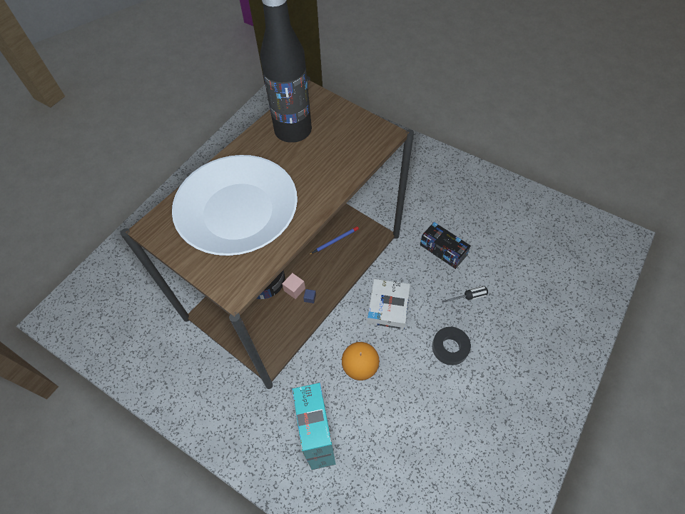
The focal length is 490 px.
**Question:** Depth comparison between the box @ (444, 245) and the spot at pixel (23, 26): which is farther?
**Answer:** the spot at pixel (23, 26)

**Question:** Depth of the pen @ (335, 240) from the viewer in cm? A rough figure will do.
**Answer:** 101 cm

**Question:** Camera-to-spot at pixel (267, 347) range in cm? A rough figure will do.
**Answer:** 90 cm

